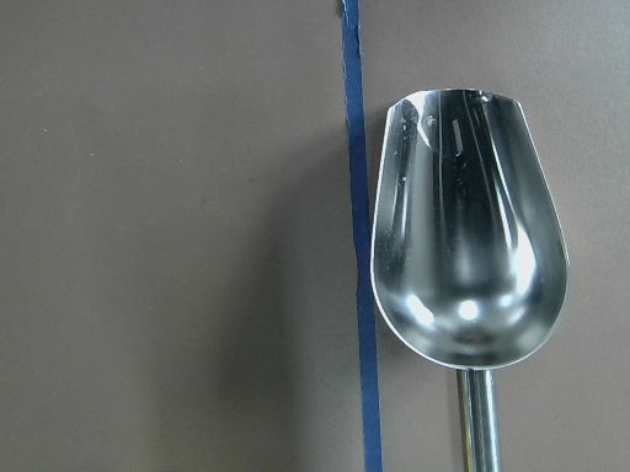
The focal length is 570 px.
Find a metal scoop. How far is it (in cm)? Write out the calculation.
Location: (468, 252)
Opposite edges: (370, 274), (567, 287)
Apparent span = √((567 - 370)² + (287 - 274)²) = 197 px
Real span ≈ 9.6 cm
Distance = focal length · real span / apparent span = 570 · 9.6 / 197 = 27.8 cm
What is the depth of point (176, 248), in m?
0.335
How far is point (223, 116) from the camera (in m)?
0.332
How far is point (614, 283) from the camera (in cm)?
31.7
